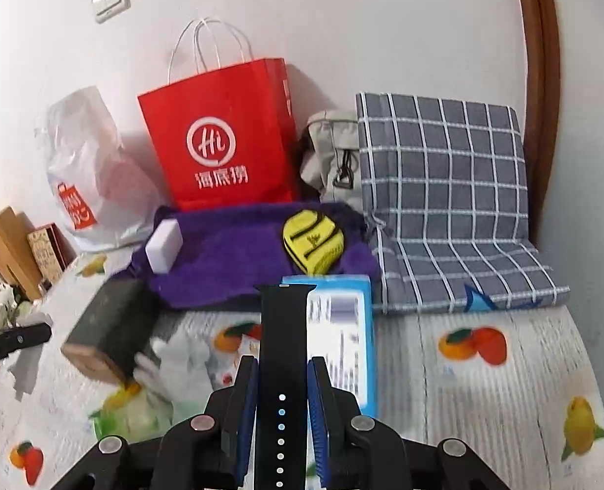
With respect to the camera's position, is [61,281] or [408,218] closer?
[408,218]

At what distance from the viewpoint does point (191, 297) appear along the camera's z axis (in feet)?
1.123

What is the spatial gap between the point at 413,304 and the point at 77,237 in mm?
656

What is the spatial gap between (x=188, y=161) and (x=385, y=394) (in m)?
0.460

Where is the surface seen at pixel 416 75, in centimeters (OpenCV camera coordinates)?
(20.9, -31.6, 46.2)

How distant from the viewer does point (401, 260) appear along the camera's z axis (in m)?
0.366

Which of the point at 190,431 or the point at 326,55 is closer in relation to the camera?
the point at 190,431

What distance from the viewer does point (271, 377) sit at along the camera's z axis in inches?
4.13

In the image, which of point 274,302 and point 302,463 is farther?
point 274,302

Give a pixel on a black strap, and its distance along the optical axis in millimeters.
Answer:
(282, 397), 100 millimeters

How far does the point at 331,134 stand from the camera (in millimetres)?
450

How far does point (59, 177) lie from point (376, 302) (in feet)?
1.830

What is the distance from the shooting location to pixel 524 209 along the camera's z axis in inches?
14.72

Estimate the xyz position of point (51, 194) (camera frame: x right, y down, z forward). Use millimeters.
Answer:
(-739, -185, 669)

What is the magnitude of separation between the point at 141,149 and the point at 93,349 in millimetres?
488

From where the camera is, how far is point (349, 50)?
1.489ft

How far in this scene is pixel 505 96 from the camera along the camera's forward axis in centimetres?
44.4

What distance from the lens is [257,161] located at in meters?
0.472
